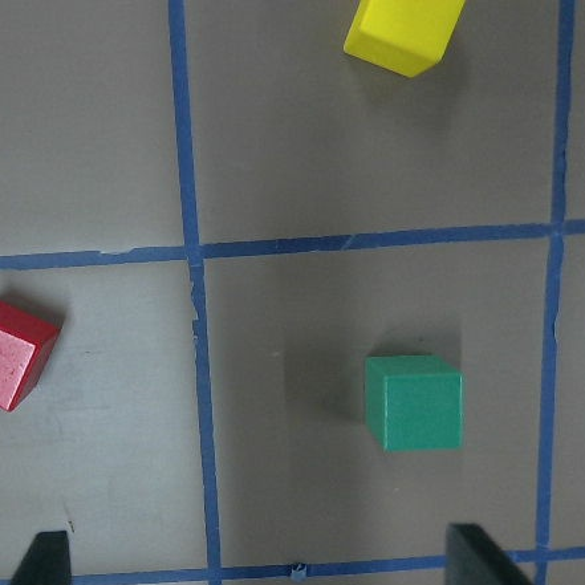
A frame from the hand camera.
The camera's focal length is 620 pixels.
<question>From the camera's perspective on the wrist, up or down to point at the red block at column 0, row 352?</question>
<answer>Up, in the image.</answer>
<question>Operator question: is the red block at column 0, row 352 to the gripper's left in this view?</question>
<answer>yes</answer>
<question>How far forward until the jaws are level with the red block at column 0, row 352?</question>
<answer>The red block at column 0, row 352 is 21.6 cm ahead.</answer>
